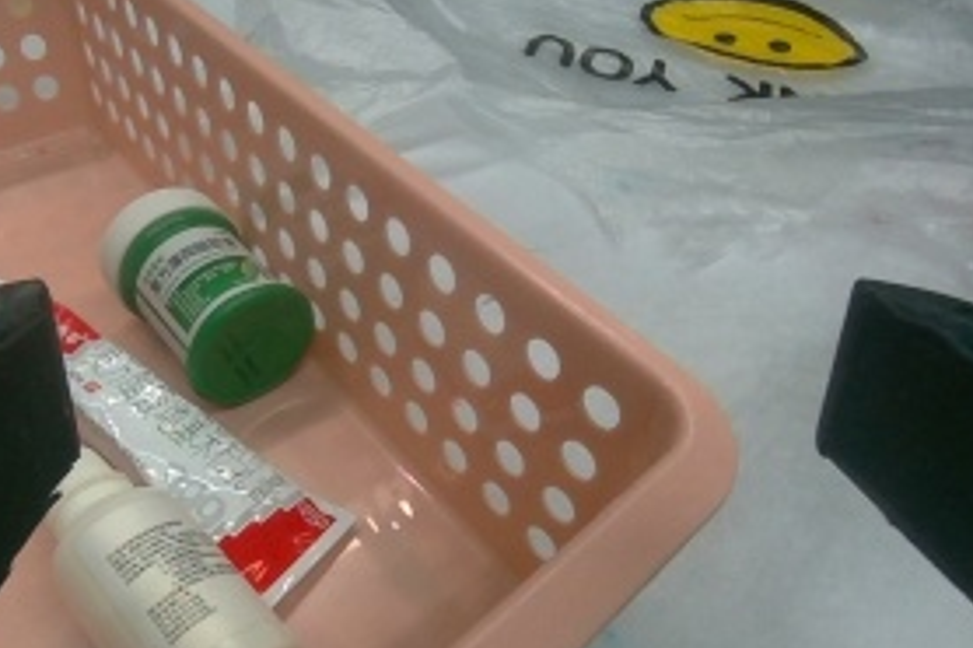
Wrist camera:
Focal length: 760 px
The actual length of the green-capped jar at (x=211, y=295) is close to 6.5 cm.
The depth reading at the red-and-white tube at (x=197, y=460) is 19.2 cm.
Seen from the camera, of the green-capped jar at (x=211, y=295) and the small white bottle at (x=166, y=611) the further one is the green-capped jar.
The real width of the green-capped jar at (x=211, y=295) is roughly 3.4 cm.
